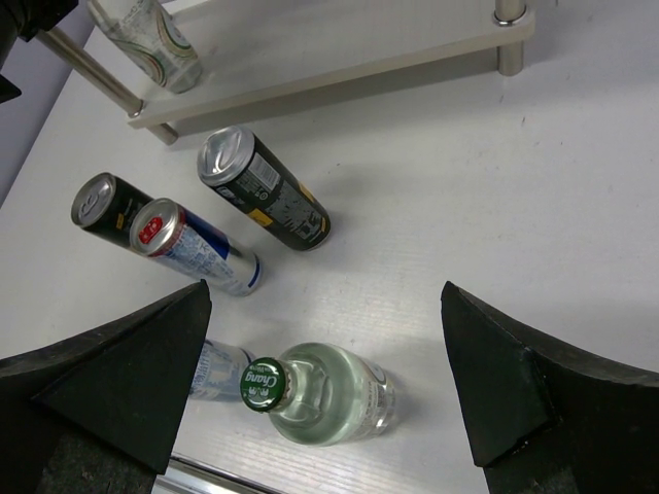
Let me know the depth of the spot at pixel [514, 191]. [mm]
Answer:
367 mm
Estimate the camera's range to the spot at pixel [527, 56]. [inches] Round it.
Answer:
16 in
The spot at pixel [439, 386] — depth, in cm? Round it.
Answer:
33 cm
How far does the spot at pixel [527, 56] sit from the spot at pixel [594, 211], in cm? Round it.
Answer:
19 cm
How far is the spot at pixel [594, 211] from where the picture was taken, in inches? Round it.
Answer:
13 in
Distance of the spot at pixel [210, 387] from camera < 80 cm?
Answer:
Yes
